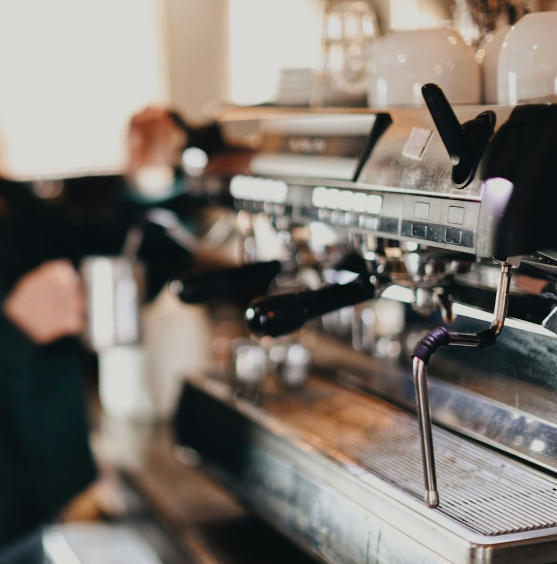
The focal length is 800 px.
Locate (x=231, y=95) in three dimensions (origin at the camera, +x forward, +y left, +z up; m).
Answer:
(2.60, 0.15, 0.60)

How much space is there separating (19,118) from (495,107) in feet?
7.79

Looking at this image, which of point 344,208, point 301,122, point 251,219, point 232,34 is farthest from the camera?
point 232,34

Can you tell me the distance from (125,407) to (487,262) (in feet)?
3.91

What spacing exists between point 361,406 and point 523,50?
0.57 m

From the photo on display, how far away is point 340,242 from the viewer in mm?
1154

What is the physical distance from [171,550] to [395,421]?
0.46m

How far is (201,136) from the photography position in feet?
4.48

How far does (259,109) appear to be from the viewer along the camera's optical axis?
1267 mm

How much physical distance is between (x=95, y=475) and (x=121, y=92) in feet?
5.69

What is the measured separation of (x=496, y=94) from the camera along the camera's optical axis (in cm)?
84

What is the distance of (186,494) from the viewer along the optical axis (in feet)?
4.57

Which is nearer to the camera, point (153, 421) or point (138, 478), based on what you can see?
point (138, 478)

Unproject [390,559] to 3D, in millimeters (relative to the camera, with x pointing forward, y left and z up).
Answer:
(827, -116, -286)

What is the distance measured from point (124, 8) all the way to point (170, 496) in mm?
2042

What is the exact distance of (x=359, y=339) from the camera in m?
1.34

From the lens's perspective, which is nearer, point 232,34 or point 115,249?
point 115,249

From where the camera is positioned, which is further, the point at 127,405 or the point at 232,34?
the point at 232,34

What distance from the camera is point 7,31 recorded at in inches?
106

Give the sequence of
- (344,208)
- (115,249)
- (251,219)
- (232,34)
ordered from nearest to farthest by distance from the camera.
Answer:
(344,208), (251,219), (115,249), (232,34)

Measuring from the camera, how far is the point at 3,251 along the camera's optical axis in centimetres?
159

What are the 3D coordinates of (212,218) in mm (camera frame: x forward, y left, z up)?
(2320, 192, 182)

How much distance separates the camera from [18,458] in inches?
57.6
